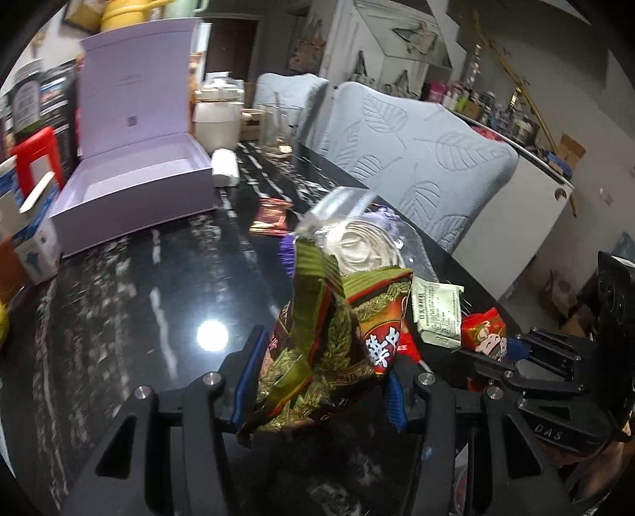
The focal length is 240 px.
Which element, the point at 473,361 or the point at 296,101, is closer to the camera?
the point at 473,361

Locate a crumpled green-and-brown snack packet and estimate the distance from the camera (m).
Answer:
(333,349), 0.069 m

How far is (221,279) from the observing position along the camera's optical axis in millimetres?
210

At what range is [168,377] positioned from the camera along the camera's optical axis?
135 mm

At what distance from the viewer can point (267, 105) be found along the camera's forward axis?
15.54 inches

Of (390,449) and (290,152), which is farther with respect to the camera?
(290,152)

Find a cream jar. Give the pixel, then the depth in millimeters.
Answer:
(217, 119), 363 millimeters

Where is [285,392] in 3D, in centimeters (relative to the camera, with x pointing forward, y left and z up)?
(8.1, 1.1, -4.5)

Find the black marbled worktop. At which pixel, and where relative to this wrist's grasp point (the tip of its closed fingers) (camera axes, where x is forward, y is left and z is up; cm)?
(130, 301), offset (3.8, 16.4, 0.6)

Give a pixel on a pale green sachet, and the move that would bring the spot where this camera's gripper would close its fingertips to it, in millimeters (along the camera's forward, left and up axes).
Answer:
(436,313), offset (82, -116, -8)

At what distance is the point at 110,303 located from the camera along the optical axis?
0.525ft

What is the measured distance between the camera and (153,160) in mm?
351

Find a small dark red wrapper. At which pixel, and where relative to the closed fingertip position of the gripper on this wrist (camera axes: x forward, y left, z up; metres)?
(272, 216), offset (0.150, 0.052, 0.097)

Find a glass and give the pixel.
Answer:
[277,130]

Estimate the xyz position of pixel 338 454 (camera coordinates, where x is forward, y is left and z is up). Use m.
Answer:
(0.123, -0.015, -0.119)

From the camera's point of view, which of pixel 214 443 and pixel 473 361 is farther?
pixel 473 361

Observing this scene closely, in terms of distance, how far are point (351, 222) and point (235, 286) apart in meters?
0.12

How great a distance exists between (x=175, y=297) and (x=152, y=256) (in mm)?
67

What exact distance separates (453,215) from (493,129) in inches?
57.30

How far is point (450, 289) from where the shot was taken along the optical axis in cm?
22.1

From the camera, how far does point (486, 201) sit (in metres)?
0.32

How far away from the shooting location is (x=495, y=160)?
0.924 ft

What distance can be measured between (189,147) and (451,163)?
46.7 centimetres
